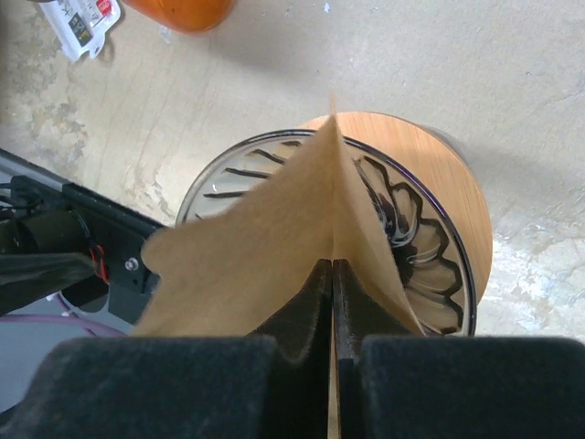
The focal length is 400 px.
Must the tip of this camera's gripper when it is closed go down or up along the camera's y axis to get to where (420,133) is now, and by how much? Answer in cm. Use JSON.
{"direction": "up", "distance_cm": 5.3}

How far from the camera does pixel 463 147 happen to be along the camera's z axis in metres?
0.279

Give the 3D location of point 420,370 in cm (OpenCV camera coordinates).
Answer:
(1.0, 1.2, 3.1)

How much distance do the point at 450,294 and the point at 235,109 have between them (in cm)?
28.2

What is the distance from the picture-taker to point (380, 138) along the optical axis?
16.4cm

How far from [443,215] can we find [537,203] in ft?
0.673

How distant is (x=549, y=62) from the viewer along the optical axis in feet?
0.797

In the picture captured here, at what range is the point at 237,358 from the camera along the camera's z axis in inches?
1.34

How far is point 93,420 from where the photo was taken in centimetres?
3.2

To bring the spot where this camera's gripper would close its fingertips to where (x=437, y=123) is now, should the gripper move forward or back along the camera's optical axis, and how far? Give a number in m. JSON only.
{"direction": "forward", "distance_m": 0.134}

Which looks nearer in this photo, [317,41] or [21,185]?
[317,41]

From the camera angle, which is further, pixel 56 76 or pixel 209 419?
pixel 56 76

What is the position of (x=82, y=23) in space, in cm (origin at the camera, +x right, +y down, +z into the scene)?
(-19.7, -18.6, 40.0)

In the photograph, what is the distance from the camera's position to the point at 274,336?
0.079 metres

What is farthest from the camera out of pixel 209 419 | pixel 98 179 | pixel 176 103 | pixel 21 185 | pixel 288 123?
pixel 21 185

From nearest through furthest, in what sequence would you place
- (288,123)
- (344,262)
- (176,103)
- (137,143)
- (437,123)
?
(344,262) → (437,123) → (288,123) → (176,103) → (137,143)

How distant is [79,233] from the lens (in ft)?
1.458

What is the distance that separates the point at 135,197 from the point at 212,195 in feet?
1.023

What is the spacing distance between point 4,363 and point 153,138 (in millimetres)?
452

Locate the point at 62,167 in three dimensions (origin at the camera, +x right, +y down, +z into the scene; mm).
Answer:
(-252, -57, 467)

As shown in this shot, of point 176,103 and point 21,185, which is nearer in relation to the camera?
point 176,103

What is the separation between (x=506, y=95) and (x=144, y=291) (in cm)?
39.4

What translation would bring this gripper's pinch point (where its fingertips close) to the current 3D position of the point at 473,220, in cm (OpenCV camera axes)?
(5.9, -1.7, 0.6)

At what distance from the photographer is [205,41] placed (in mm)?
350

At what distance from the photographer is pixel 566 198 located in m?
0.257

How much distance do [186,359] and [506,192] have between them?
29.2 cm

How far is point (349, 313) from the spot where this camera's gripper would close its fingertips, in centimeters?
5.9
